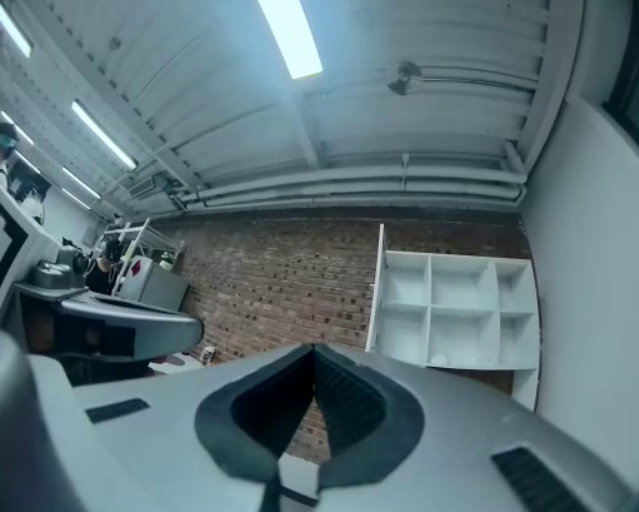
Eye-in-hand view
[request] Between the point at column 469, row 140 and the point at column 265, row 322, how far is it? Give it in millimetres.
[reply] 2263 mm
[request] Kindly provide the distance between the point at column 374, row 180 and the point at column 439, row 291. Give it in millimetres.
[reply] 969 mm
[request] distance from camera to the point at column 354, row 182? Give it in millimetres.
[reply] 1507 mm
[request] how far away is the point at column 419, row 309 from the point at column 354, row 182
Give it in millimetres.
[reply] 1096 mm
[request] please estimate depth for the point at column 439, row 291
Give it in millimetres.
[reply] 1139 mm
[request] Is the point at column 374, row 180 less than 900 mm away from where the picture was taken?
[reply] No
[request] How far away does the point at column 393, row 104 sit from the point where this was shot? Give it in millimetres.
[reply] 1123 mm
